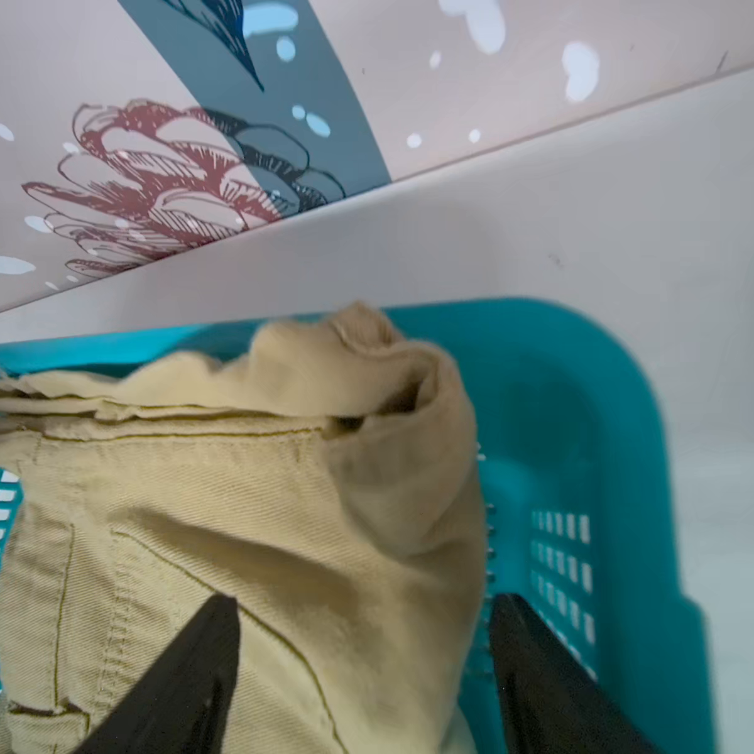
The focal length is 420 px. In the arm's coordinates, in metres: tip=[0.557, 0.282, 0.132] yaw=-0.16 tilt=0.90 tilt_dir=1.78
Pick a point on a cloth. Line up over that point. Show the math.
Cloth: at (272, 477)
Spot straight below the gripper: (465, 580)
Gap right in the image ≈ -0.046 m
Gap up in the image ≈ 0.034 m
Image right, in the arm's axes = (cos(yaw), sin(yaw)) = (cos(-0.16), sin(-0.16)) = (0.987, -0.159)
Image up, in the arm's axes = (-sin(yaw), cos(yaw)) = (0.159, 0.987)
Move = gap right × image right + gap up × image up = -0.046 × (0.987, -0.159) + 0.034 × (0.159, 0.987) = (-0.040, 0.041) m
Target = tip + move = (0.557, 0.282) + (-0.040, 0.041) = (0.517, 0.323) m
Length of the move = √((-0.040)² + 0.041²) = 0.057 m
Lined up before the move (within 0.02 m)? 0.057 ≥ 0.02, so no
